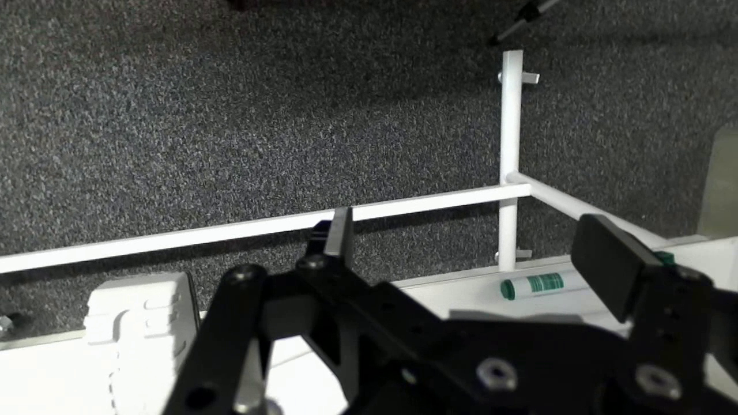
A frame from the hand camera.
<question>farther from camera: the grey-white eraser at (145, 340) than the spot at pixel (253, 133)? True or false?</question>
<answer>false</answer>
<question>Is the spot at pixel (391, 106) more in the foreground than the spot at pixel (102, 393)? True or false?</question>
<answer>false</answer>
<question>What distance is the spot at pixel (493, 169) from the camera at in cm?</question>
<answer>100.5 centimeters</answer>
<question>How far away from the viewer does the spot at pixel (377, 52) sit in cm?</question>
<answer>89.9 centimeters</answer>
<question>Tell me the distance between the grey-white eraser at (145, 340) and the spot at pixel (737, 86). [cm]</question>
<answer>137.9 centimeters</answer>
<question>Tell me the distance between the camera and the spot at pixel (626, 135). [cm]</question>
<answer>101.4 centimeters</answer>
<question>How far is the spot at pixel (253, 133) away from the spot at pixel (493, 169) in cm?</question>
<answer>59.9 centimeters</answer>
